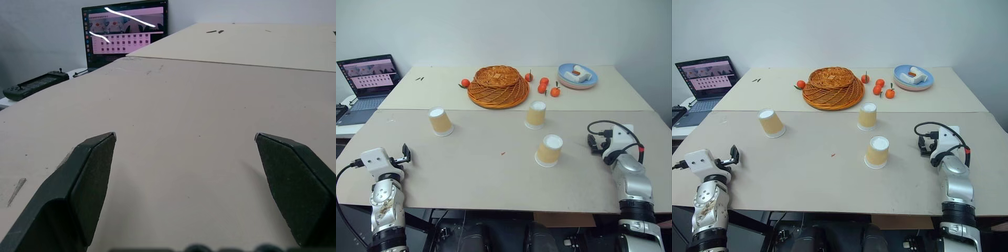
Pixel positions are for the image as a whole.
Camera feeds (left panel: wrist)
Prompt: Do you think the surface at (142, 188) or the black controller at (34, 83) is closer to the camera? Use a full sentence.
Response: The nearer to the camera, of the surface at (142, 188) and the black controller at (34, 83), is the surface at (142, 188).

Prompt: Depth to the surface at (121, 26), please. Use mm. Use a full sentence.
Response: From the lens, the surface at (121, 26) is about 743 mm away.

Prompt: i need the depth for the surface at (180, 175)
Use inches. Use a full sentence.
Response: Along the camera's viewing axis, the surface at (180, 175) is 4.9 in out.

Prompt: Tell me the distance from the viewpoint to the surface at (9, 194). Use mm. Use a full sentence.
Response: From the viewpoint of this photo, the surface at (9, 194) is 118 mm away.

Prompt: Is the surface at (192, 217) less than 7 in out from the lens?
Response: Yep

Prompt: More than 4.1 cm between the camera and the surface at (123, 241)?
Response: Yep

